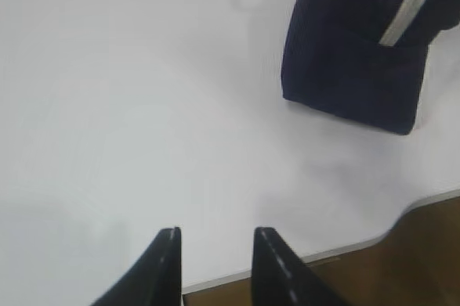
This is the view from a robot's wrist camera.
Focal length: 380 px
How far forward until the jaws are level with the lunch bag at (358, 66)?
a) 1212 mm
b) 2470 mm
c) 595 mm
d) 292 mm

d)

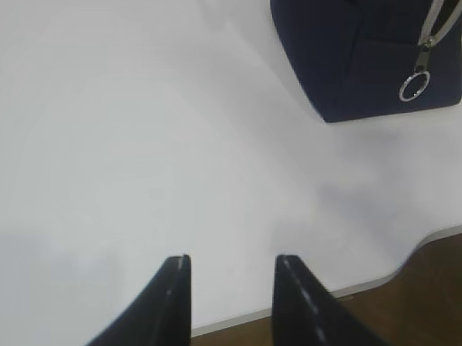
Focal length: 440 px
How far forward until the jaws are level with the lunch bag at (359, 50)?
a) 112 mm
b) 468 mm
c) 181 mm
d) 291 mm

d)

